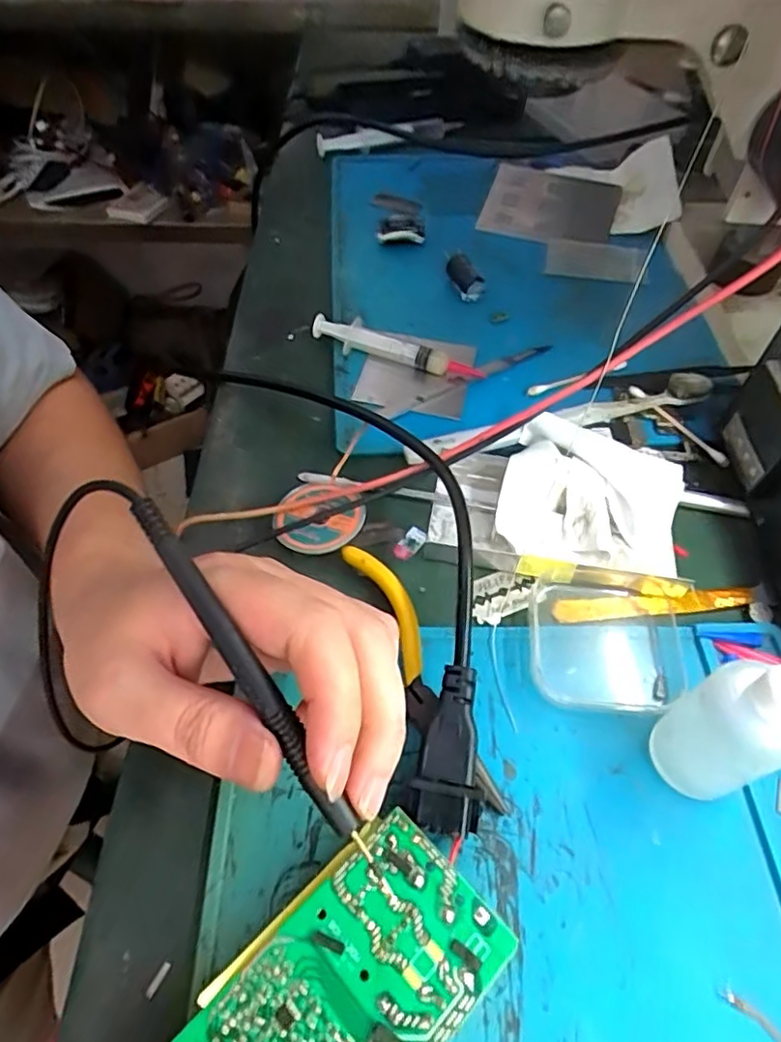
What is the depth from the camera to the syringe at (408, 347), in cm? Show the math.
Edges: (312, 322), (484, 377)
Actual size across the line of sight: about 11.3 cm
Apparent size = sqrt((484 - 312)^2 + (377 - 322)^2) = 181 px
Focal length: about 610 px
Distance = focal length * actual size / apparent size = 610 * 11.3 / 181 = 38.1 cm
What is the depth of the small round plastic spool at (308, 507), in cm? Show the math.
Edges: (273, 518), (365, 518)
Actual size across the line of sight: about 4.6 cm
Apparent size = 365 - 273 = 92 px
Distance = focal length * actual size / apparent size = 610 * 4.6 / 92 = 30.5 cm
